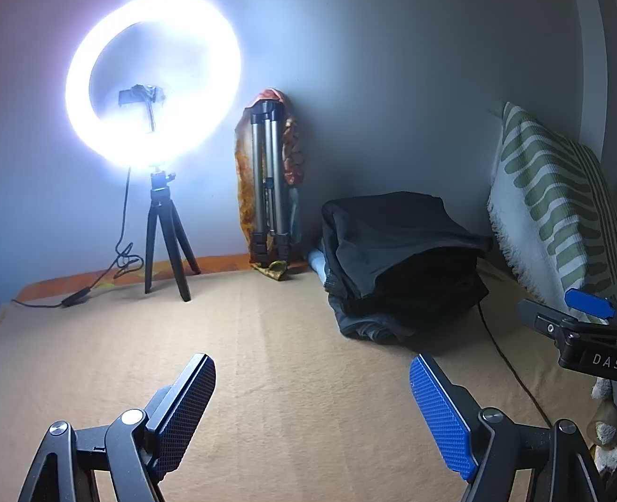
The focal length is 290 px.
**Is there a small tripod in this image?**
yes

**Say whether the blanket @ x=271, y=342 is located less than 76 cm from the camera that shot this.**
yes

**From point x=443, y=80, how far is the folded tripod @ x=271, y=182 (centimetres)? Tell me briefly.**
41.4 cm or so.

